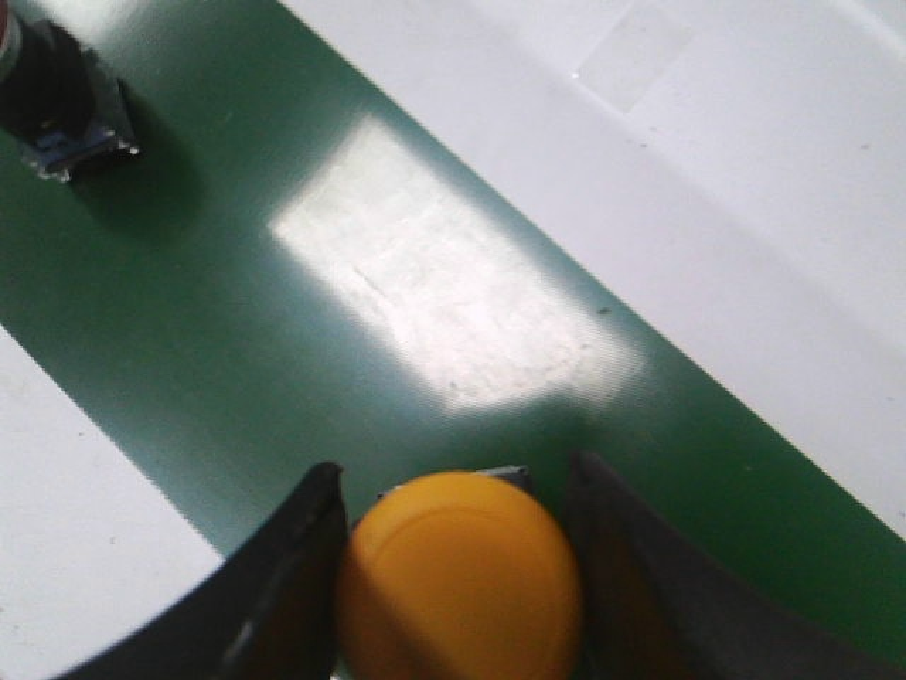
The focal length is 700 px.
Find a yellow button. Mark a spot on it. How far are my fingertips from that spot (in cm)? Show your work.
Where the fingertips would meet: at (466, 514), depth ≈ 11.7 cm
Yellow button: at (457, 587), depth ≈ 9.3 cm
Forward = object depth − fingertip depth = 9.3 − 11.7 = -2.4 cm
Right of the fingertips ≈ -0.2 cm
Down from the fingertips ≈ 0.3 cm
Straight-line distance = √(forward² + right² + down²) = √((-2.4)² + (-0.2)² + 0.3²) = 2.4 cm
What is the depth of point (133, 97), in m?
0.254
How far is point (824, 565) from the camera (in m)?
0.209
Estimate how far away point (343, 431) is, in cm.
23.1
